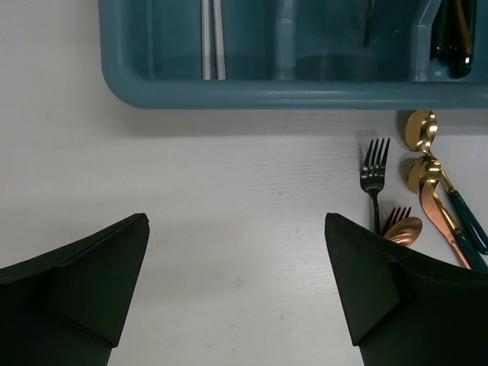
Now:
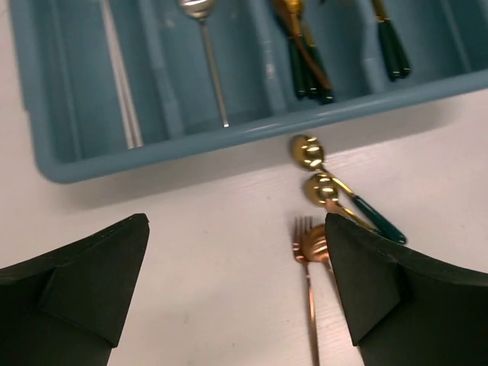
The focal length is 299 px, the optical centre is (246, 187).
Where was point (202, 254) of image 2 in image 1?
[270, 221]
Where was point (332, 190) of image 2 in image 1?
[435, 181]
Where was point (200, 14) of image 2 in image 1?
out of view
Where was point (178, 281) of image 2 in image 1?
[237, 246]
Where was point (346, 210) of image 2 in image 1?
[442, 206]
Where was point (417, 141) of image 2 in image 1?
out of view
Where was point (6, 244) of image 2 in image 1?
[31, 161]
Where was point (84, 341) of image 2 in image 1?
on the gripper
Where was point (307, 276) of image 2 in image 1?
hidden
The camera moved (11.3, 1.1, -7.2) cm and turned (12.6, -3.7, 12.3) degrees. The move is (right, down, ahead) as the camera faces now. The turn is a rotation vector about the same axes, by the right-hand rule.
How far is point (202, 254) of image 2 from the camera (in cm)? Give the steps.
Match in image 1: (270, 221)
Lens distortion: small
Corrected for the turn = (270, 221) rotated by (-12.6, 3.7, -12.3) degrees = (306, 282)
Shift in x = 306 - 202 = 104 px
Pixels from centre = 306 - 246 = 60 px
Depth = (focal length × move right - pixels from centre × move ahead) / shift = (299 × 11.3 - 60 × (-7.2)) / 104 = (3378.7 - (-432)) / 104 = 3810.7 / 104 = 36.6 cm
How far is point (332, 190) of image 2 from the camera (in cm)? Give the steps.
Match in image 1: (435, 181)
Lens distortion: small
Corrected for the turn = (435, 181) rotated by (-12.6, 3.7, -12.3) degrees = (465, 203)
Shift in x = 465 - 332 = 133 px
Pixels from centre = 465 - 246 = 219 px
Depth = (focal length × move right - pixels from centre × move ahead) / shift = (299 × 11.3 - 219 × (-7.2)) / 133 = (3378.7 - (-1576.8)) / 133 = 4955.5 / 133 = 37.3 cm
